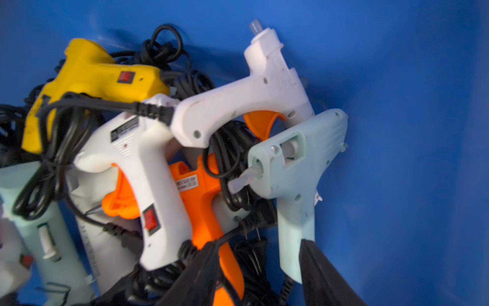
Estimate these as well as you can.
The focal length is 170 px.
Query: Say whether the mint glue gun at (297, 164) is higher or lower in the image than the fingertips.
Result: higher
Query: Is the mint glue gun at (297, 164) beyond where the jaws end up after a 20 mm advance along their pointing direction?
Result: yes
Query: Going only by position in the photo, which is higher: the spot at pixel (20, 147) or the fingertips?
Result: the spot at pixel (20, 147)
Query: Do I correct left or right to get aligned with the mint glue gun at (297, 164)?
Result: right
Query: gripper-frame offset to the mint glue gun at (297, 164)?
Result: 22 mm right; 35 mm up; 30 mm forward
